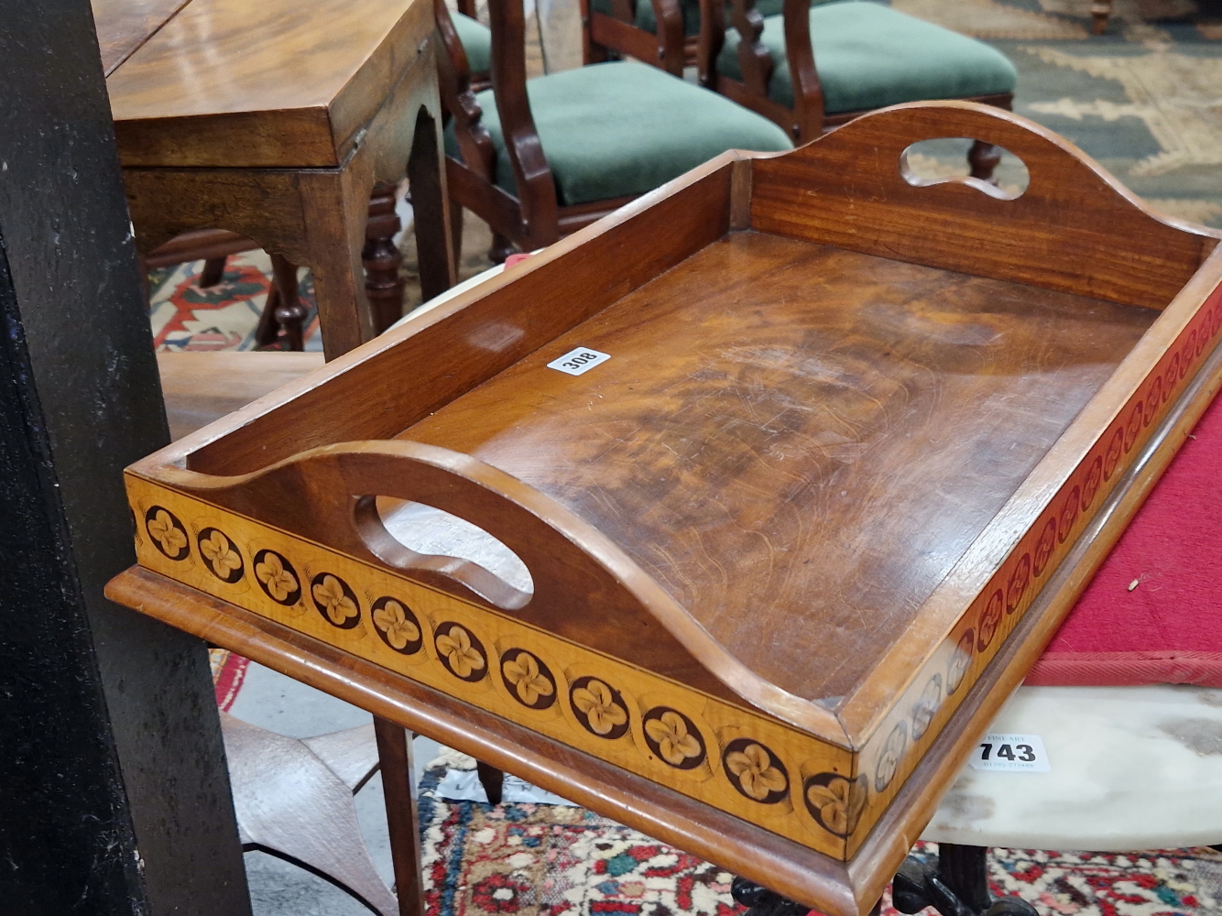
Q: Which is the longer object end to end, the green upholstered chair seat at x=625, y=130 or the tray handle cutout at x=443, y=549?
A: green upholstered chair seat
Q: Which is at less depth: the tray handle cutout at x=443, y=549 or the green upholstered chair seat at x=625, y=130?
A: tray handle cutout
